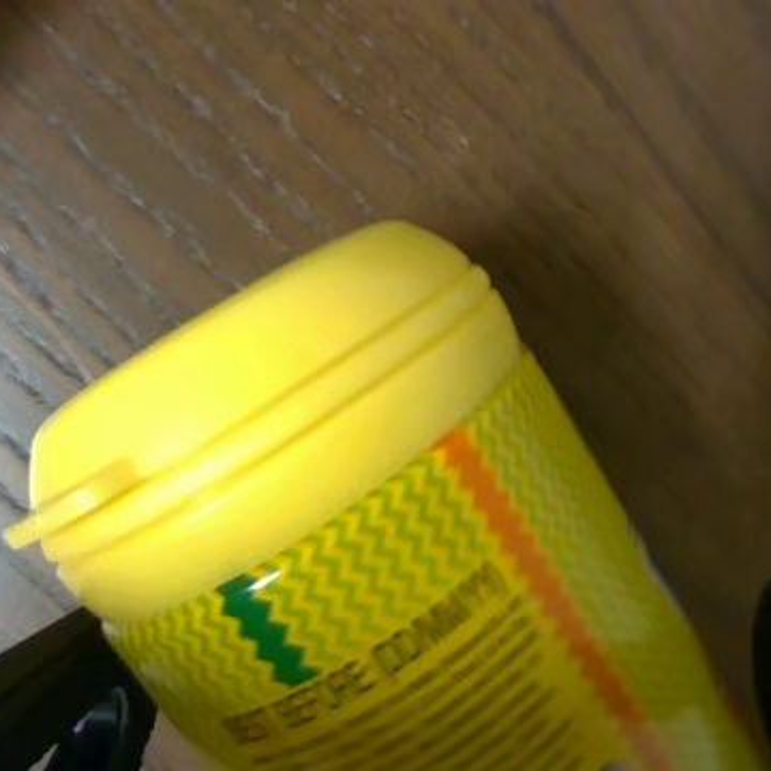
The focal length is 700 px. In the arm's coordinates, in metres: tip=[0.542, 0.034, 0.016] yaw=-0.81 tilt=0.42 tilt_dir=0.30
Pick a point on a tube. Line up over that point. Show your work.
Tube: at (348, 493)
Going straight down, the gripper lands at: (446, 637)
Error right in the picture: about -0.016 m
Error up in the picture: about 0.027 m
Picture right, in the arm's axes = (cos(yaw), sin(yaw)) = (cos(-0.81), sin(-0.81)) = (0.689, -0.724)
Picture up, in the arm's axes = (-sin(yaw), cos(yaw)) = (0.724, 0.689)
Move = error right * picture right + error up * picture up = -0.016 * (0.689, -0.724) + 0.027 * (0.724, 0.689) = (0.009, 0.030) m
Goal = tip + move = (0.542, 0.034) + (0.009, 0.030) = (0.551, 0.064) m
Distance to move = sqrt(0.009^2 + 0.030^2) = 0.031 m
Lined up before moving (within 0.02 m)? 0.031 >= 0.02, so no
